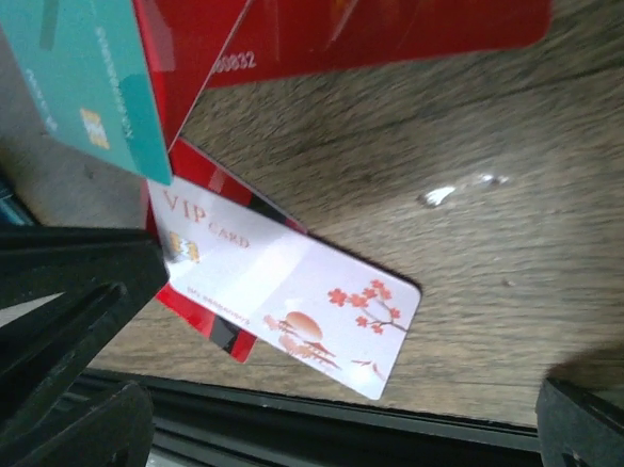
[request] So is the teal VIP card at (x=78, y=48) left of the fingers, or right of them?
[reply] left
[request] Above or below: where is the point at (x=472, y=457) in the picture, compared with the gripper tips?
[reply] Below.
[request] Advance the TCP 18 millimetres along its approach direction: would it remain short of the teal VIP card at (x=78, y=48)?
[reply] Yes.
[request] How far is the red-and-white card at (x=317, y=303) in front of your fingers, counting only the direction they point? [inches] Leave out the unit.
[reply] 1.1
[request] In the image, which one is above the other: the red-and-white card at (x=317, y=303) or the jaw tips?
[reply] The red-and-white card at (x=317, y=303).
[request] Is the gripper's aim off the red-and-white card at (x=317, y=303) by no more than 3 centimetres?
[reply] Yes.
